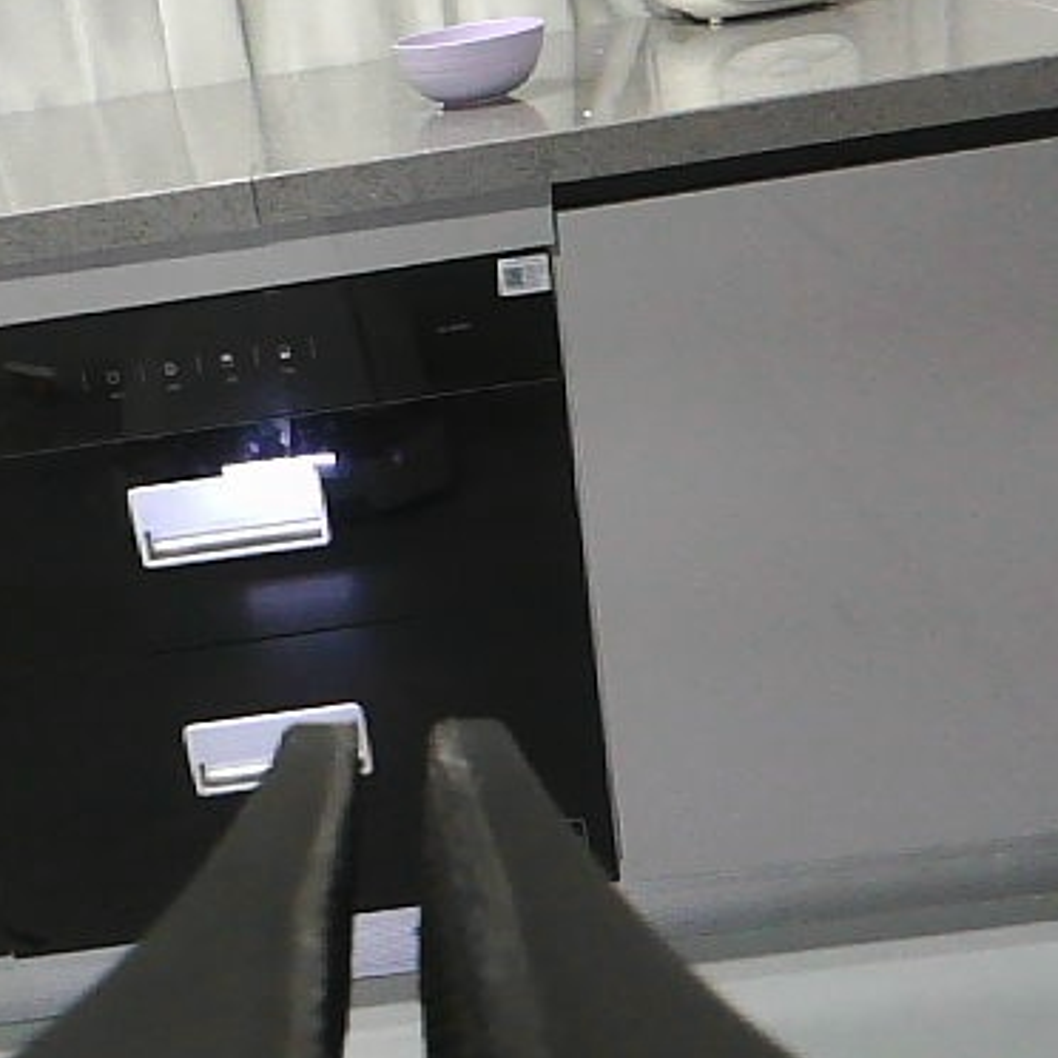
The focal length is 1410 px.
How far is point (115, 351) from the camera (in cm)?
113.4
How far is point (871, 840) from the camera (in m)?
1.31
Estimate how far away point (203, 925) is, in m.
0.08
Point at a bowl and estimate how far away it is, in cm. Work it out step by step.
Position in the image: (465, 63)
Opposite edges: (405, 72), (537, 53)
Apparent size = √((537 - 405)² + (72 - 53)²) = 133 px
Real size ≈ 11.2 cm
Distance from the camera = focal length · real size / apparent size = 1410 · 11.2 / 133 = 118.7 cm
